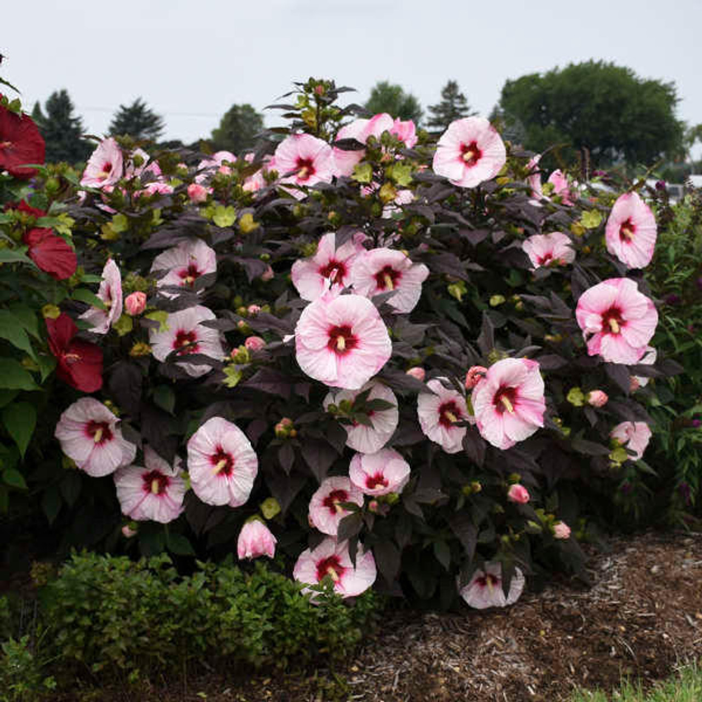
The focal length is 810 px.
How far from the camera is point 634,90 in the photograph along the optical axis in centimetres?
5866

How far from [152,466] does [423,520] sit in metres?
0.82

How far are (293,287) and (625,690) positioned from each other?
63.7 inches

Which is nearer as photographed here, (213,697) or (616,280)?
(213,697)

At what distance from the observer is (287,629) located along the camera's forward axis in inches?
85.7

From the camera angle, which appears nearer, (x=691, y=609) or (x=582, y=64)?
(x=691, y=609)

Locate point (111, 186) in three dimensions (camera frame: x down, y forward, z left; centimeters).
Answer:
(-56, 276, 81)

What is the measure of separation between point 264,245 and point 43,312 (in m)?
0.91

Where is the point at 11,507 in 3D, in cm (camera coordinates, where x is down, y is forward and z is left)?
(50, 259, 108)

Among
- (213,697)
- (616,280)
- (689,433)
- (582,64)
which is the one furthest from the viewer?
(582,64)

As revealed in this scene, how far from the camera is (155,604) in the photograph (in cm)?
214

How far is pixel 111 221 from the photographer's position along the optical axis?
2723 millimetres

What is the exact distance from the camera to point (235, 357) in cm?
226

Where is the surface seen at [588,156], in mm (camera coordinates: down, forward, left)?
(-834, 3492, -1020)

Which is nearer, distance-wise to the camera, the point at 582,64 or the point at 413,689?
the point at 413,689

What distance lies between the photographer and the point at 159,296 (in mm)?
2453

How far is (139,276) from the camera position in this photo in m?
2.50

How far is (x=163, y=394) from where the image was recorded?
239 cm

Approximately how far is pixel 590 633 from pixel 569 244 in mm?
1305

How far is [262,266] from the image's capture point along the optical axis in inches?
99.8

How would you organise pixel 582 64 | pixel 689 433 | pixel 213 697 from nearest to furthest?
pixel 213 697 → pixel 689 433 → pixel 582 64

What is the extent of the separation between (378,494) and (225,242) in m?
1.02

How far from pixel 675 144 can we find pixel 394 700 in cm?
6279
